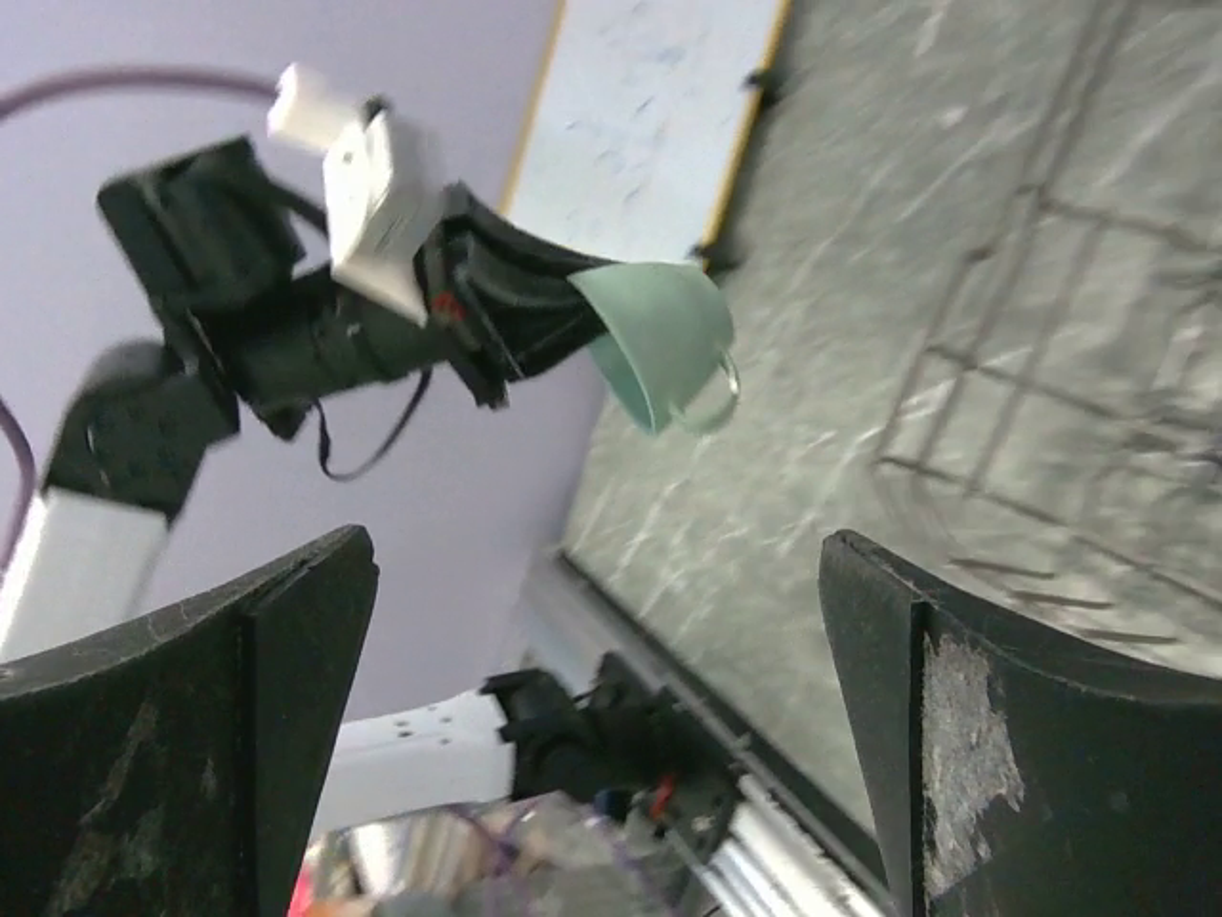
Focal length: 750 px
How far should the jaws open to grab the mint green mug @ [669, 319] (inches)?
2.8
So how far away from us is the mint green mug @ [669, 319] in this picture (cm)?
34.4
